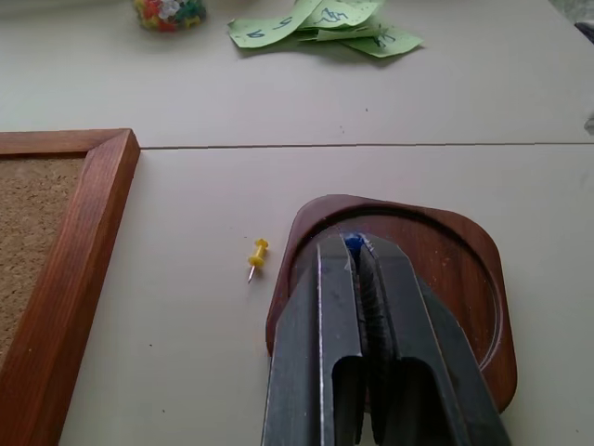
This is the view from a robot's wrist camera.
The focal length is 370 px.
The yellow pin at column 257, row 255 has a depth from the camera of 6.8 in.
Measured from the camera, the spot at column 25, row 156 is 7.4 in away.
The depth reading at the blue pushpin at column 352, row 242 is 3.5 in.
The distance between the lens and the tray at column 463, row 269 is 6.4 in.
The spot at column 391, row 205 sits 7.1 in from the camera.
